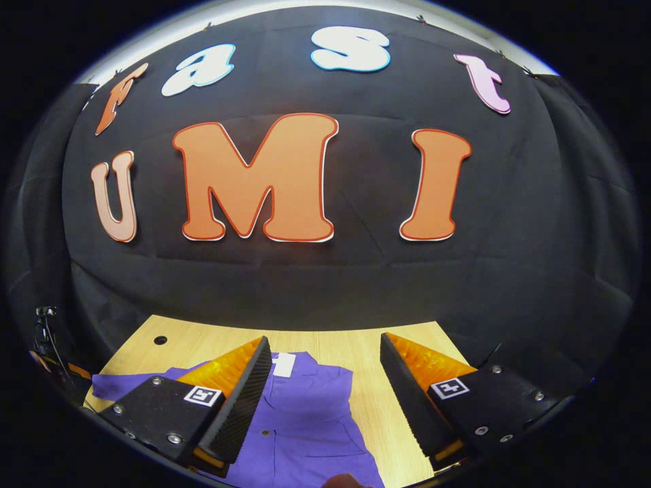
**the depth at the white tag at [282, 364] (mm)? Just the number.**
494

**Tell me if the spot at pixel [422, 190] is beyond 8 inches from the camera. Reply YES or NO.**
YES

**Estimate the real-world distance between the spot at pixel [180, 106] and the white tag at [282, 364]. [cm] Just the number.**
77.6

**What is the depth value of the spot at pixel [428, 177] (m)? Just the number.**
0.426

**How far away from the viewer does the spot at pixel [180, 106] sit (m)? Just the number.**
0.312

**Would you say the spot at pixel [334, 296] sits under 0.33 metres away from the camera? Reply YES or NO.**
NO

